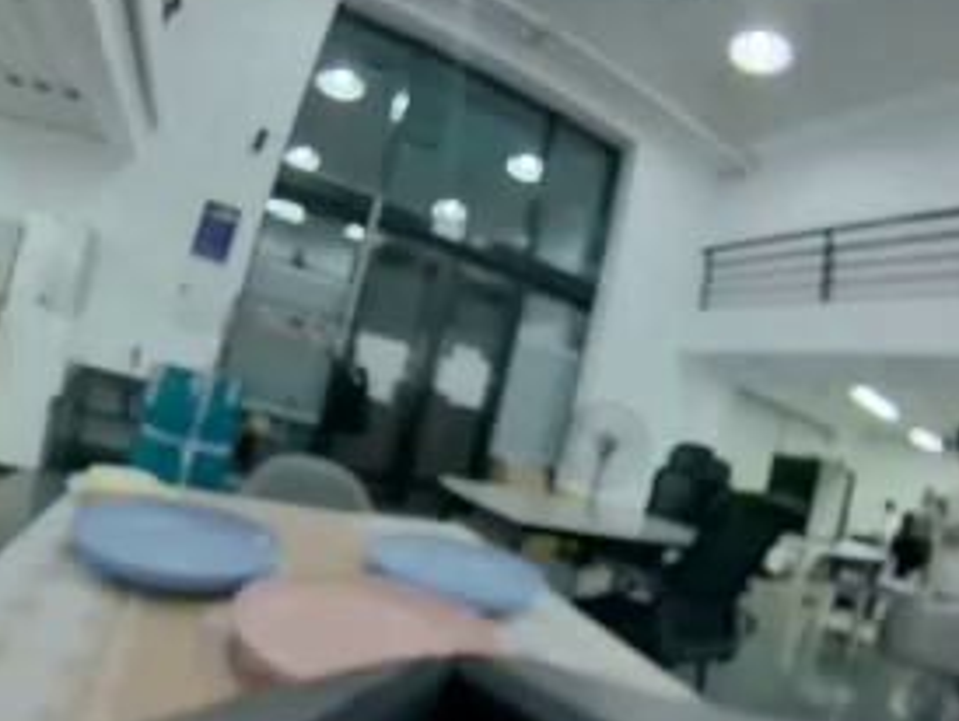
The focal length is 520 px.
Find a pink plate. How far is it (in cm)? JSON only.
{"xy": [292, 628], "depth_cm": 44.6}
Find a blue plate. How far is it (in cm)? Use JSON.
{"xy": [488, 579], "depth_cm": 73.8}
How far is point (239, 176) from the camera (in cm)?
369.1
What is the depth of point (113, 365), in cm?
336.2
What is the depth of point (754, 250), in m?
5.22
